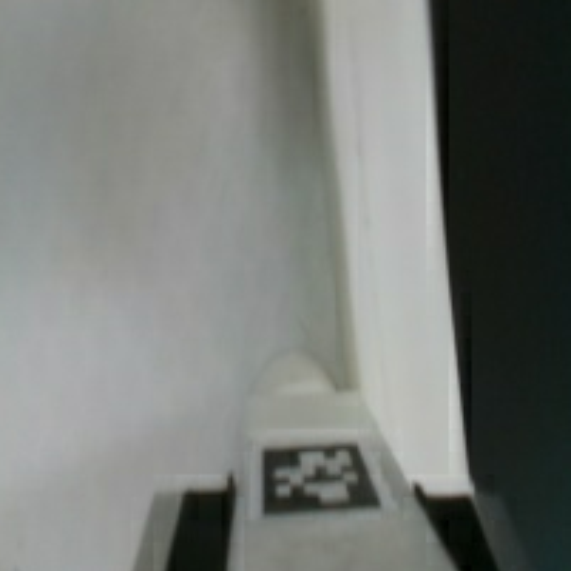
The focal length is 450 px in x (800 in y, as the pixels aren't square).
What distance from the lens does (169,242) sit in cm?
14.2

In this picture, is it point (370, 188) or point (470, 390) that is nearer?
point (370, 188)

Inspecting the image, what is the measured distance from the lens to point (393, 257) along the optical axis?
0.119 meters

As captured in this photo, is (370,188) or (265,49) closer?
(370,188)

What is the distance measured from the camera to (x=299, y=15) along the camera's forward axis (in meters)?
0.138

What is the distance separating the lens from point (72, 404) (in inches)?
5.64

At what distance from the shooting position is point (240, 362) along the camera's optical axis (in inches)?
5.70

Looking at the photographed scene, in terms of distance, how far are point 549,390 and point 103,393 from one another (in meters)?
0.147

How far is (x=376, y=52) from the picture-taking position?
115 millimetres

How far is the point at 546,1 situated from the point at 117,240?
14.3cm

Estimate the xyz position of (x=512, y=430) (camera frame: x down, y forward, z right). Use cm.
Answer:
(2.8, 15.1, 7.7)

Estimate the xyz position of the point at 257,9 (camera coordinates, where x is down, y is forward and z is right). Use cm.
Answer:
(-4.8, 13.8, -0.9)

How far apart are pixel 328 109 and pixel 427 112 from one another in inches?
1.01

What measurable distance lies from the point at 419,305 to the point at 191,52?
80 mm

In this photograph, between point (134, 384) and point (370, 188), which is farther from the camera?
point (134, 384)

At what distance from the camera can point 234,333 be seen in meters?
0.144

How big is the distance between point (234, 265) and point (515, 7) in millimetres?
101

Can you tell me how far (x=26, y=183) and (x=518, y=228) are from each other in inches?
6.13

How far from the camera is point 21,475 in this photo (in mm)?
144

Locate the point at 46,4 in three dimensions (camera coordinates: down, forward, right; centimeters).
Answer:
(-4.7, 13.5, -7.1)

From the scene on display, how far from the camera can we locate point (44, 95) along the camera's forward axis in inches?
5.40
